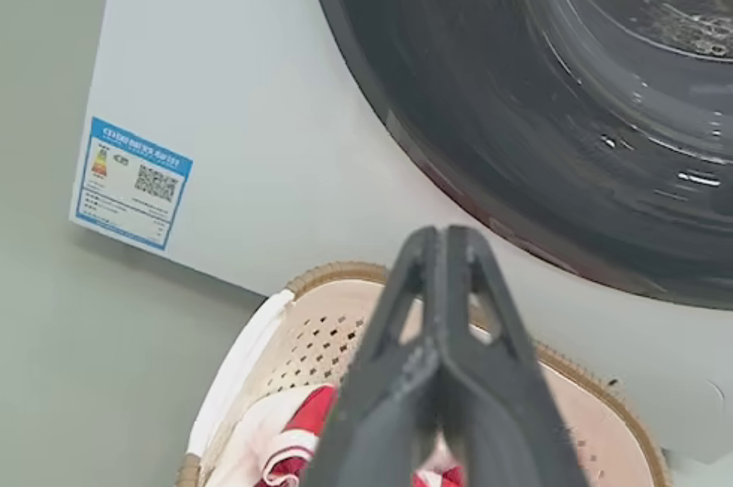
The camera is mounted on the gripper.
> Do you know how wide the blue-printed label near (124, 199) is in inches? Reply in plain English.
Maybe 3 in.
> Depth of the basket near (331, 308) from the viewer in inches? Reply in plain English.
Close to 20 in.
